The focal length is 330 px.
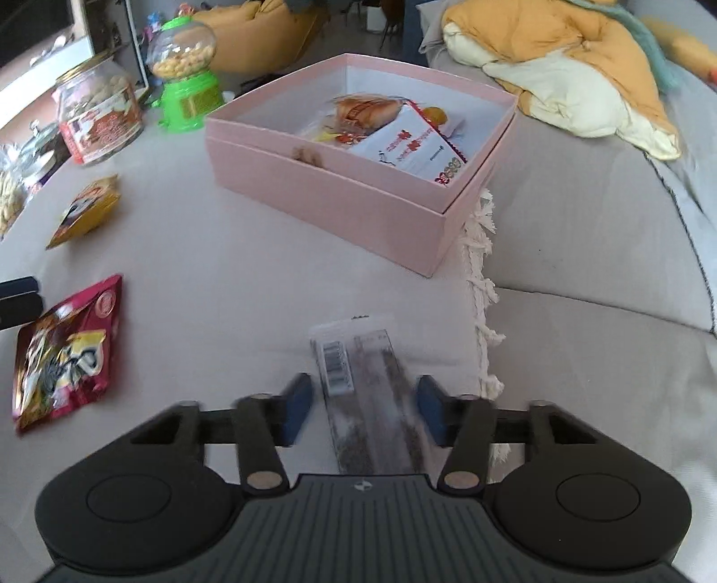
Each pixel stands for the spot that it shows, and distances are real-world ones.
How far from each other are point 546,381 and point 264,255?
0.795ft

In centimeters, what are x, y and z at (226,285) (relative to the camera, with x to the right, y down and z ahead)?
(-8.6, -1.1, 19.8)

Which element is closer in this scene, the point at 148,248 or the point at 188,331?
the point at 188,331

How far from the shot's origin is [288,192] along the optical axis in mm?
214

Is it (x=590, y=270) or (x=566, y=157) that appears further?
(x=566, y=157)

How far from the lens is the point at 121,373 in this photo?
16.1 centimetres

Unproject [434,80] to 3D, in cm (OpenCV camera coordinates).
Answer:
(7.1, -22.1, 27.3)

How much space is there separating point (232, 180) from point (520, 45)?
735 mm

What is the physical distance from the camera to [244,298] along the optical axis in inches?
7.57

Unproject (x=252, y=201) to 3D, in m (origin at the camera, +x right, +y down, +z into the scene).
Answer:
(-0.086, -0.080, 0.243)

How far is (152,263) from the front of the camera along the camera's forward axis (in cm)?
20.8

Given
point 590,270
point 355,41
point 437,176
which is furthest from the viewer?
point 355,41

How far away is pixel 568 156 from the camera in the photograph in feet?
1.441

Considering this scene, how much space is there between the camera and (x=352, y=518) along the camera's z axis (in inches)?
1.82

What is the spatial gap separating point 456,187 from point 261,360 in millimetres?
135

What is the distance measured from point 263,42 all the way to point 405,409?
5.012ft

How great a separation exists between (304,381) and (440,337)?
8.7 centimetres

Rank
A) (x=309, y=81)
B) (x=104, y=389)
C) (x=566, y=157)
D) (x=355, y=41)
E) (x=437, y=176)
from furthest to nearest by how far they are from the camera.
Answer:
(x=355, y=41) > (x=566, y=157) > (x=309, y=81) > (x=437, y=176) > (x=104, y=389)

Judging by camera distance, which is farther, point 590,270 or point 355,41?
point 355,41

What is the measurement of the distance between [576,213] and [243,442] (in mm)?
466

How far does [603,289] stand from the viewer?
320 mm

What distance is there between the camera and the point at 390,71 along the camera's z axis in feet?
0.940

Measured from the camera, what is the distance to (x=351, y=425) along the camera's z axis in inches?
6.02
